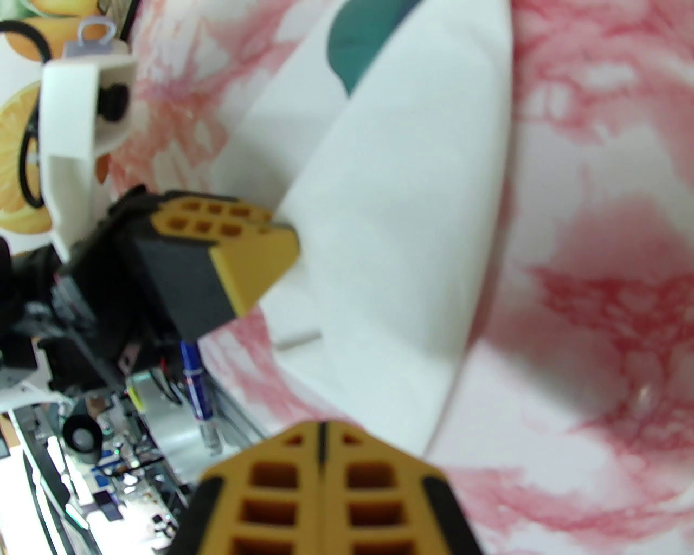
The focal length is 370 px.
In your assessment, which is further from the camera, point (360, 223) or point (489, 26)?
point (360, 223)

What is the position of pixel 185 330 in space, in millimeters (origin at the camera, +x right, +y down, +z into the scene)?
(-63, 31, 153)

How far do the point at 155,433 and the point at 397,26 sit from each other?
36.12 inches

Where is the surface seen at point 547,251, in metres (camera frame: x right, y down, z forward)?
(0.063, -0.003, 0.088)

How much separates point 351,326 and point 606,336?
0.315 ft

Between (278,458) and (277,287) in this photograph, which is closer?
(278,458)

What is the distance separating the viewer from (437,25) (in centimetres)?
8.4

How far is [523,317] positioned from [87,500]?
4540mm

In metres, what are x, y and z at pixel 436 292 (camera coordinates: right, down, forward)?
(0.035, 0.010, 0.110)

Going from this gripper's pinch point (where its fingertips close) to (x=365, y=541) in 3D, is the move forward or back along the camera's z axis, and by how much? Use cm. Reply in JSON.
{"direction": "back", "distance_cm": 4.6}

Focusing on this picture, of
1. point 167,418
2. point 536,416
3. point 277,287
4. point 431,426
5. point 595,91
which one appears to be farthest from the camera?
point 167,418

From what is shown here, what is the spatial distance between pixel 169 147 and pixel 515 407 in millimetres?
294

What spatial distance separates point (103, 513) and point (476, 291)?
14.201 ft

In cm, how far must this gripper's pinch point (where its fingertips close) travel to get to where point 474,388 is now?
5.6

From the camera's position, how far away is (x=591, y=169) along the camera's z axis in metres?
0.073

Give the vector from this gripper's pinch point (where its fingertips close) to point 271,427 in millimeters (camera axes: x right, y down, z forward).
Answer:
(-41, 70, 147)

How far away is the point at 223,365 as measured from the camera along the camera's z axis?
0.272 m

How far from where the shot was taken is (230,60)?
0.182 m

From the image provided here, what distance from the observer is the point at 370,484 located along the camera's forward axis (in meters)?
0.071

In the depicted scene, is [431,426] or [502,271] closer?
[502,271]

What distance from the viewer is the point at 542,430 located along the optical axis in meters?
0.095

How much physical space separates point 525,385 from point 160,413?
0.635 meters

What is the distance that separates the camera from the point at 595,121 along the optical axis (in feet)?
0.222

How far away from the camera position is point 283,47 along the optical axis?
0.148 metres

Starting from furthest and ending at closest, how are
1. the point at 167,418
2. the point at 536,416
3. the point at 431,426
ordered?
1. the point at 167,418
2. the point at 431,426
3. the point at 536,416

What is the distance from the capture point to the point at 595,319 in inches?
3.10

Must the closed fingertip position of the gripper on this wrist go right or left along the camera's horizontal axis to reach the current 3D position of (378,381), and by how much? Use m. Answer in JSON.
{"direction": "right", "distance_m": 0.019}
